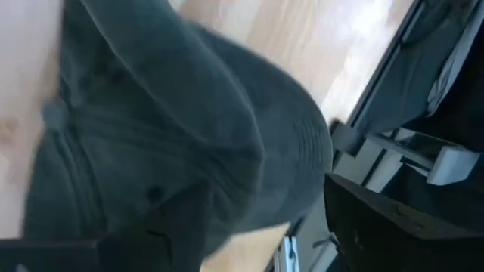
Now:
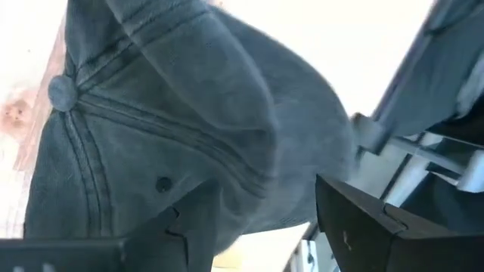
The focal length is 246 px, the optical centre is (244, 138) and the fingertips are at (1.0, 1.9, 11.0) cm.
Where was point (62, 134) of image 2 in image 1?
[55, 151]
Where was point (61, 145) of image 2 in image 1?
[54, 161]
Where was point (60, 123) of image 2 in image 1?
[53, 144]
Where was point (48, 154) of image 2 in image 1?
[42, 171]
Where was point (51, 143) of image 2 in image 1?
[44, 159]
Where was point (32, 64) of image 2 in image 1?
[21, 84]
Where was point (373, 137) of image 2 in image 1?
[350, 141]
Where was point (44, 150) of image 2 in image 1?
[38, 168]
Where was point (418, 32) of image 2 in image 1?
[389, 44]
